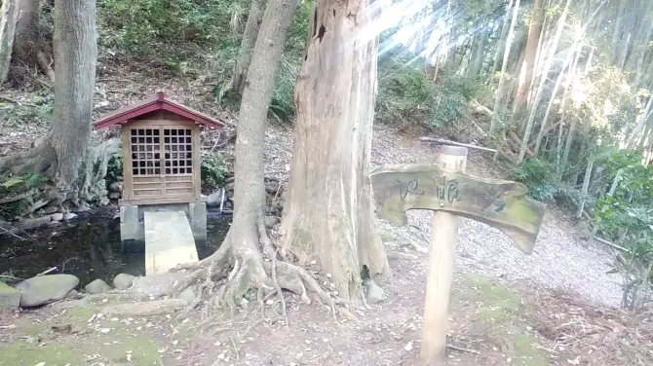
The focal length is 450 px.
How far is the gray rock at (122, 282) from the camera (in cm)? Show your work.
Edge pixels: (112, 281), (134, 281)
Actual size ≈ 23.8 cm
Apparent size = 134 - 112 = 22 px
Depth = focal length × actual size / apparent size = 450 × 23.8 / 22 = 486.8 cm
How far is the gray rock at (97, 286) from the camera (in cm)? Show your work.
Edge pixels: (84, 290), (110, 286)
Actual size ≈ 28.4 cm
Apparent size = √((110 - 84)² + (290 - 286)²) = 26 px
Depth = focal length × actual size / apparent size = 450 × 28.4 / 26 = 491.5 cm
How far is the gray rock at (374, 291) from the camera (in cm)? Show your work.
Edge pixels: (372, 279), (372, 303)
Actual size ≈ 22.2 cm
Apparent size = 303 - 279 = 24 px
Depth = focal length × actual size / apparent size = 450 × 22.2 / 24 = 416.2 cm
